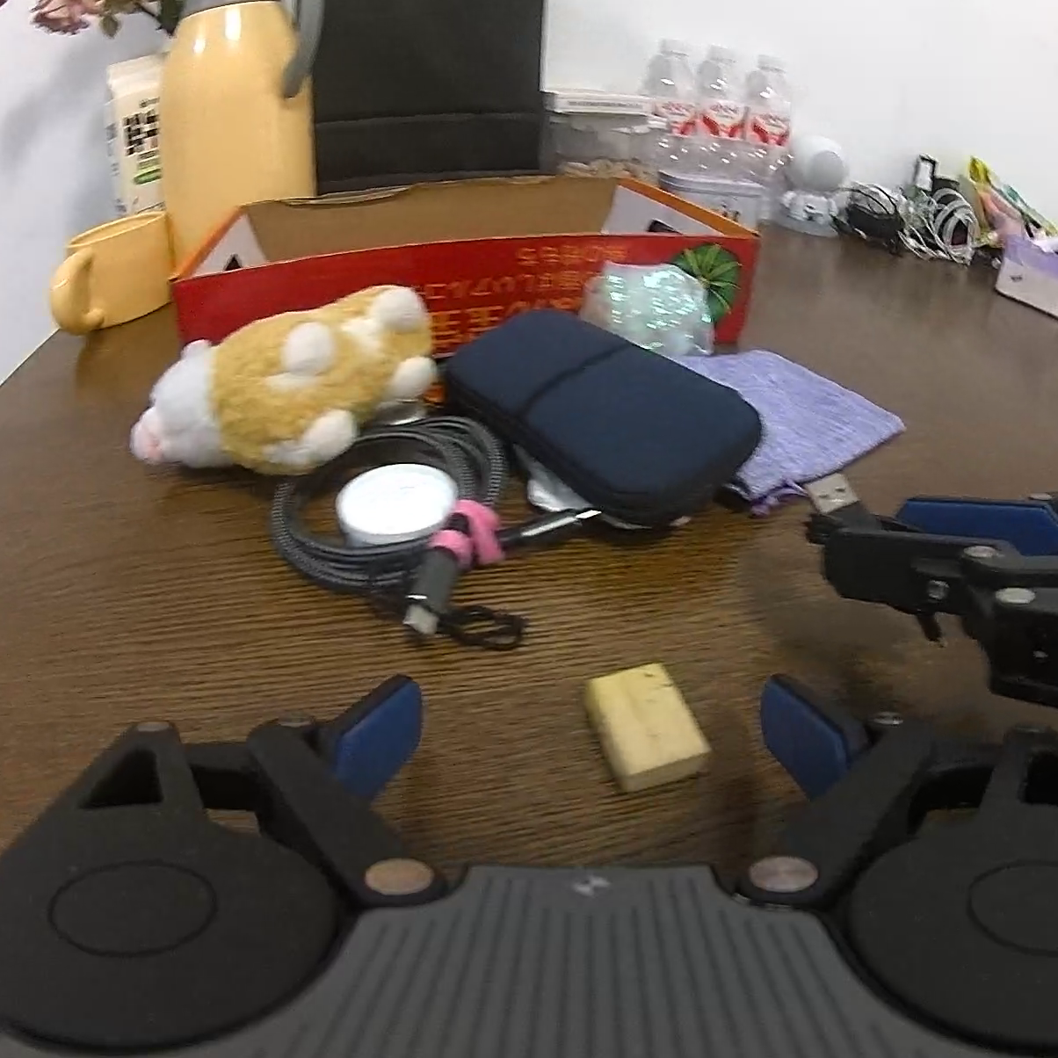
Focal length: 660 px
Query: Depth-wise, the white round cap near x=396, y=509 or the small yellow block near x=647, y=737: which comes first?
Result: small yellow block
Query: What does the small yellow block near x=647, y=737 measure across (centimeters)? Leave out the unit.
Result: 2.4
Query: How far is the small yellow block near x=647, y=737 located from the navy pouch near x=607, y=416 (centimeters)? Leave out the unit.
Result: 12.0
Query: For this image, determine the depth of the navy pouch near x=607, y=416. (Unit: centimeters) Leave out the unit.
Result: 23.3
